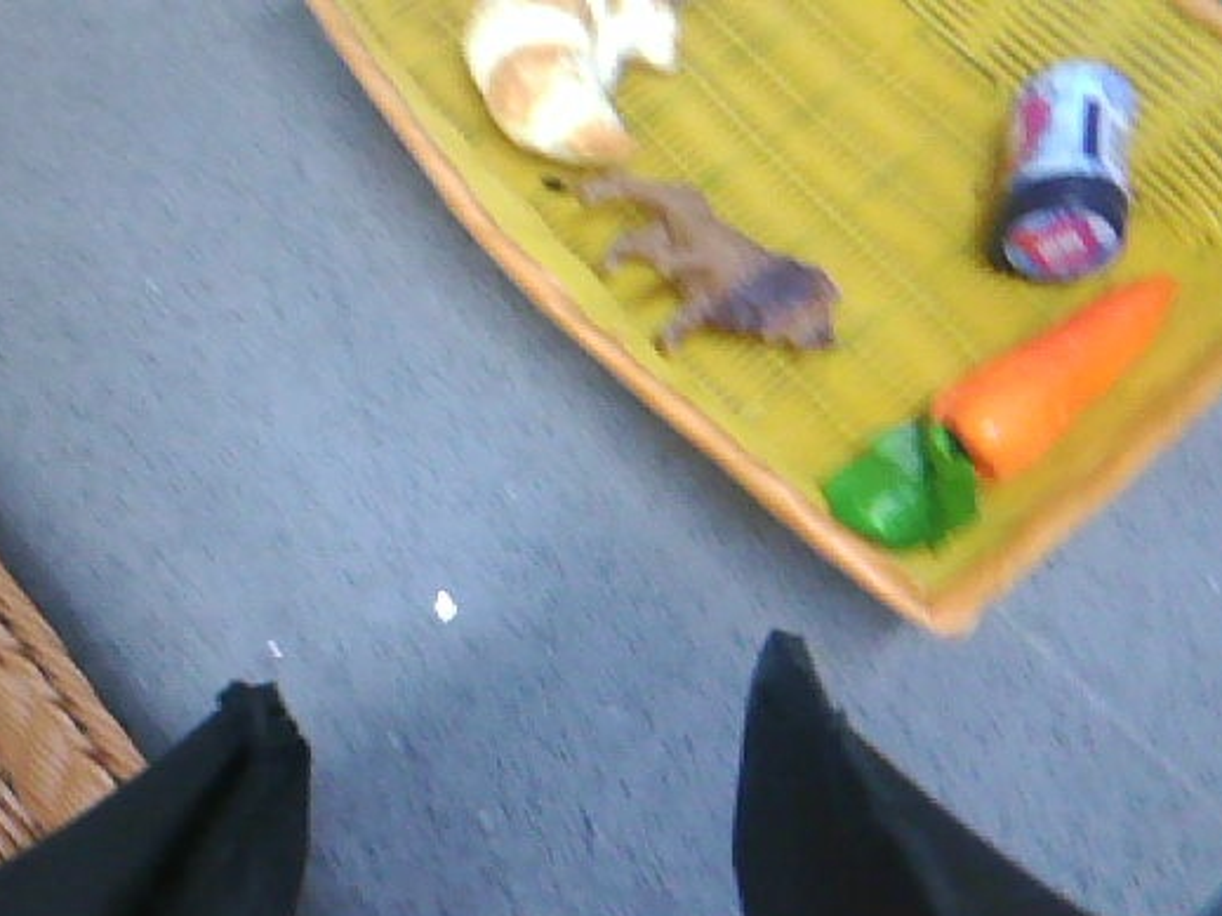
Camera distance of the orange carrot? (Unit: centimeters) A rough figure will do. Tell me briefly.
The camera is 40 cm from the orange carrot.
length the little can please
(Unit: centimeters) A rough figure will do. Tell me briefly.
It comes to about 9 cm.
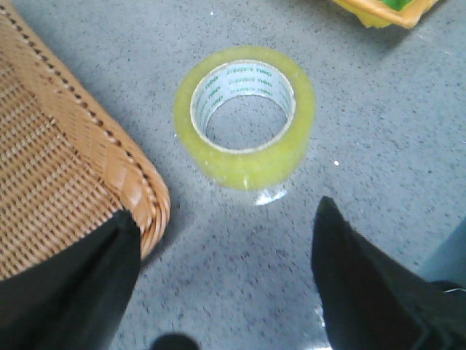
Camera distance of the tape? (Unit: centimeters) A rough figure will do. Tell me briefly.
The camera is 30 cm from the tape.
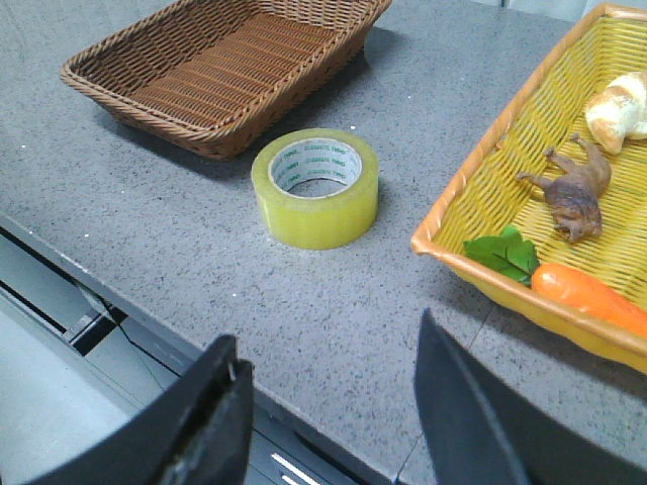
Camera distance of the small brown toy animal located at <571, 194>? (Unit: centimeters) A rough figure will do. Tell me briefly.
The camera is 40 cm from the small brown toy animal located at <571, 194>.
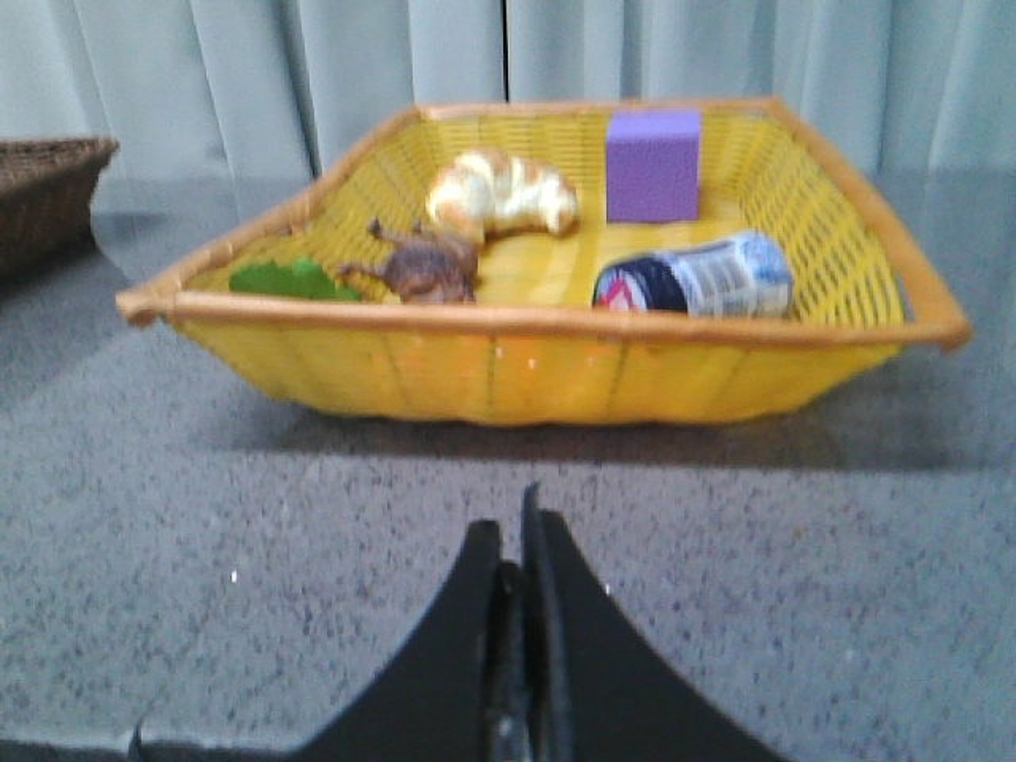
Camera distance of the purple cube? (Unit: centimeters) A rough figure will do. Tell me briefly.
The camera is 50 cm from the purple cube.
